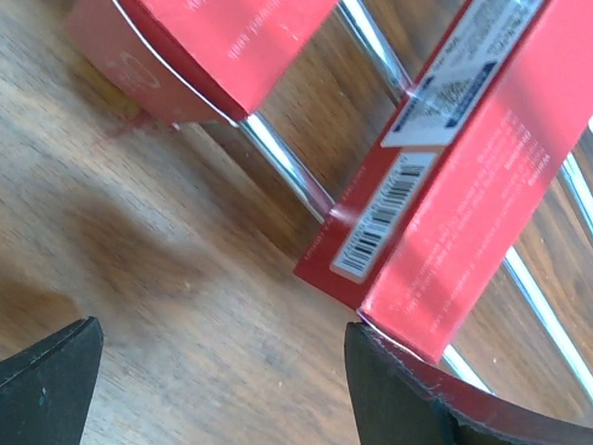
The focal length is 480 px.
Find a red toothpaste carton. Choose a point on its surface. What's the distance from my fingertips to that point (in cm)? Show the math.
Where the fingertips would meet: at (220, 335), depth ≈ 14.8 cm
Red toothpaste carton: at (456, 174), depth ≈ 13.5 cm
Forward = object depth - fingertip depth = 13.5 - 14.8 = -1.3 cm
Right of the fingertips ≈ 6.8 cm
Down from the fingertips ≈ -4.8 cm
Total distance = √(forward² + right² + down²) = √((-1.3)² + 6.8² + (-4.8)²) = 8.4 cm
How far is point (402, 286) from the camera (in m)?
0.137
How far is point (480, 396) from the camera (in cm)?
9.0
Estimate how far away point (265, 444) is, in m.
0.211
